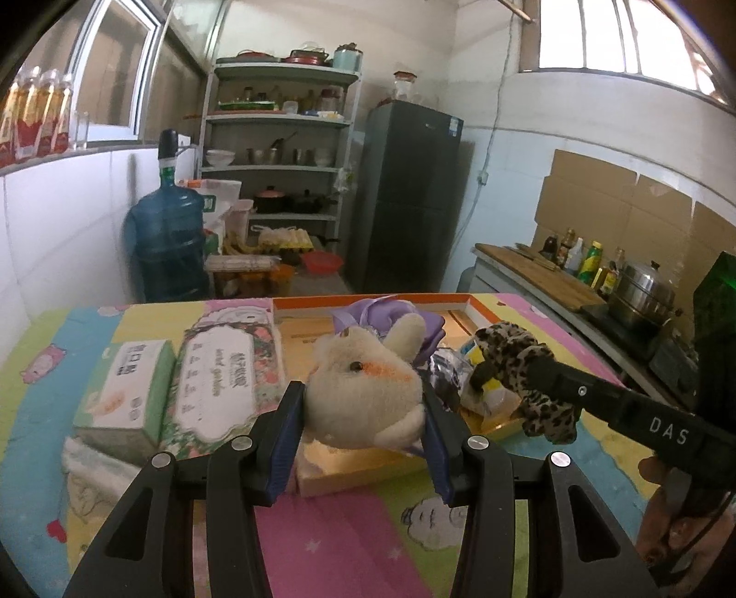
If a spotlight crossed the photo starting at the right edge, would it light the box seen at 126,393 before or after lighting the centre? After.
Pulling the box seen at 126,393 toward the side edge of the photo it's closest to: right or left? Left.
